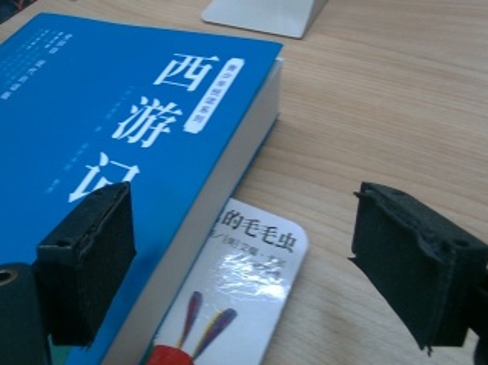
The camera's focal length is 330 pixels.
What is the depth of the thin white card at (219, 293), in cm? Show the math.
Real size: about 3.9 cm
Edges: (186, 279), (278, 318)
Size in the image = sqrt((278 - 186)^2 + (318 - 279)^2) = 100 px
Depth = focal length * real size / size in the image = 330 * 3.9 / 100 = 12.9 cm
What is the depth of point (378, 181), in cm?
15.8
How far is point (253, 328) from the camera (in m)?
0.122
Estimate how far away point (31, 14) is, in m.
0.312
